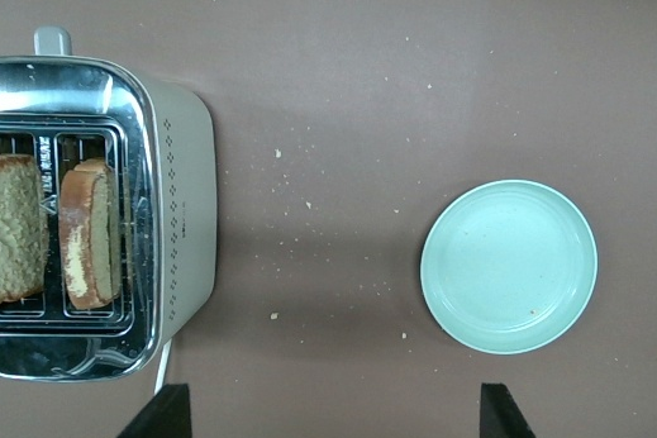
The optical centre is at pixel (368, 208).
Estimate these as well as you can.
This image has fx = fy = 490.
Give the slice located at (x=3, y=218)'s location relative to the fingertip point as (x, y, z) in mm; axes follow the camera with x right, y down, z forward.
(-251, -55, 184)
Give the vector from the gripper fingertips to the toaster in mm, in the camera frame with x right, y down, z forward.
(-209, -134, 185)
